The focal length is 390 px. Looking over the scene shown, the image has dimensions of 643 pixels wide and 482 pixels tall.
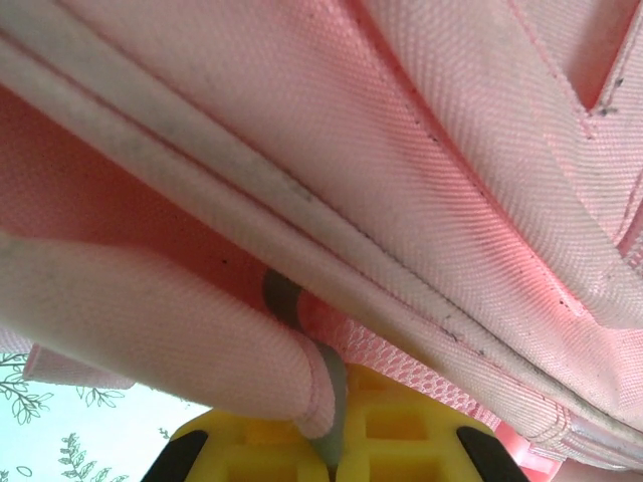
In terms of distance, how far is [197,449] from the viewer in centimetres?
5.9

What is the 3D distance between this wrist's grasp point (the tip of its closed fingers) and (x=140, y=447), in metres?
0.093

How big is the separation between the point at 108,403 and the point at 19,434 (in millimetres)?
25

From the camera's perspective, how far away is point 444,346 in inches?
2.80

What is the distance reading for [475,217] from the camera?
0.217 feet

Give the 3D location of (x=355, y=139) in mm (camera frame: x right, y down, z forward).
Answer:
(4, -15, 56)

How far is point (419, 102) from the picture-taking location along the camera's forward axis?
2.29 inches

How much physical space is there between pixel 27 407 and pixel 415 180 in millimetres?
142

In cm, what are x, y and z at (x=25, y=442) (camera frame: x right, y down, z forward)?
(-9.7, 6.5, 12.6)

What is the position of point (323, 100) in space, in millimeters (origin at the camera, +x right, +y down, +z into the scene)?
(0, -19, 54)

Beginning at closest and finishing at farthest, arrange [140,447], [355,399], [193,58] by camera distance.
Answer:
[193,58] < [355,399] < [140,447]

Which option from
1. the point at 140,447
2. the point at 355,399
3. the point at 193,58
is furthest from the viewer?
the point at 140,447

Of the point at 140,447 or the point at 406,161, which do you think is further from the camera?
the point at 140,447

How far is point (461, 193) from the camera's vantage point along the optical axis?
0.064 m

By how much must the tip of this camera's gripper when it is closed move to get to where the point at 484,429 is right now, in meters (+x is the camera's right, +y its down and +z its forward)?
(0.024, -0.004, -0.031)

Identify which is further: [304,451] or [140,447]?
[140,447]

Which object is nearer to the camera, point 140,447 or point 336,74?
point 336,74

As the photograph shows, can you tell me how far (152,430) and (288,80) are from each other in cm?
14.2

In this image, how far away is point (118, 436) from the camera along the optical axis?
0.452 feet

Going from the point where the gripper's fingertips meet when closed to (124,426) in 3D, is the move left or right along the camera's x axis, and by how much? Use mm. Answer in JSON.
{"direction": "left", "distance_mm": 74}

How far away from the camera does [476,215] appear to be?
0.066 metres

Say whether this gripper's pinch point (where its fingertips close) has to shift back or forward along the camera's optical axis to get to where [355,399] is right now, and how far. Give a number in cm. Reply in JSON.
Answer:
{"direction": "back", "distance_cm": 2.1}

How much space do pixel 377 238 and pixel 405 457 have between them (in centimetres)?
3.3

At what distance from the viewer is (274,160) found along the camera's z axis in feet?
0.179

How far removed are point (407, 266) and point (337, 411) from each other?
2.5 cm

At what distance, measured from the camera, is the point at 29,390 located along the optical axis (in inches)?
4.92
